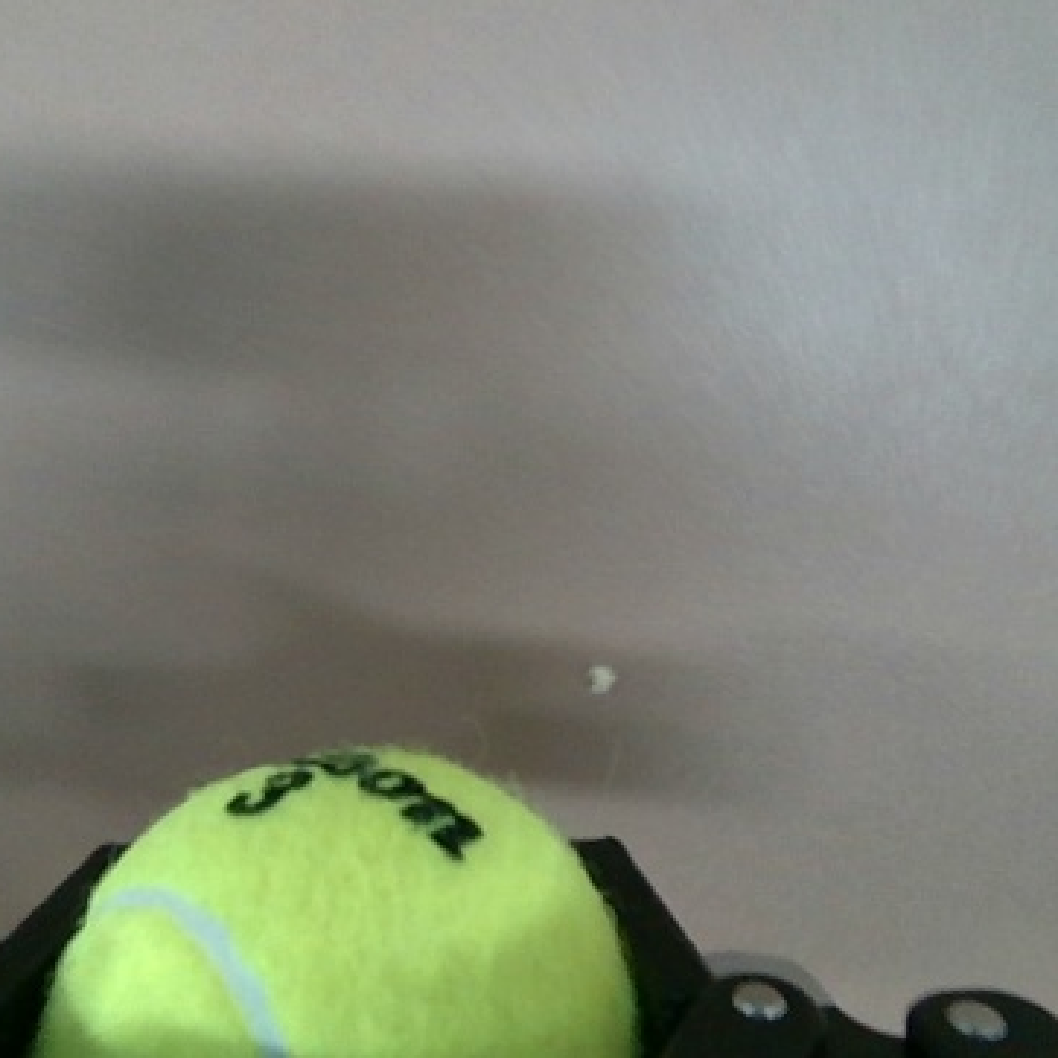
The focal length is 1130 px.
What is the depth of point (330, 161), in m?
0.20
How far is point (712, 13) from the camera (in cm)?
19.2
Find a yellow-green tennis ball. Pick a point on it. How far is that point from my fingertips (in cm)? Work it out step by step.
Where the fingertips would meet: at (361, 878), depth ~ 16.4 cm
Yellow-green tennis ball: at (354, 960), depth ~ 10.5 cm
Forward = object depth - fingertip depth = 10.5 - 16.4 = -5.9 cm
Right of the fingertips ~ 0.3 cm
Down from the fingertips ~ -1.4 cm
Straight-line distance = sqrt(forward**2 + right**2 + down**2) = sqrt((-5.9)**2 + 0.3**2 + (-1.4)**2) = 6.1 cm
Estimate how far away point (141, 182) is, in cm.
20.7
